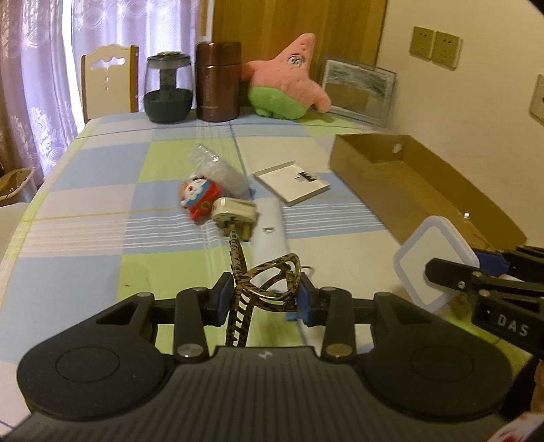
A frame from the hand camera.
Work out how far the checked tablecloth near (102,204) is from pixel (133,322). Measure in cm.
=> 31.0cm.
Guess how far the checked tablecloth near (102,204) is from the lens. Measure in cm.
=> 30.9cm.
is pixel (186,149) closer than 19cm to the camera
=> No.
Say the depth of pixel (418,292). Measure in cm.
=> 17.0cm.
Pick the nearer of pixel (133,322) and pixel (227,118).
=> Pixel (133,322).
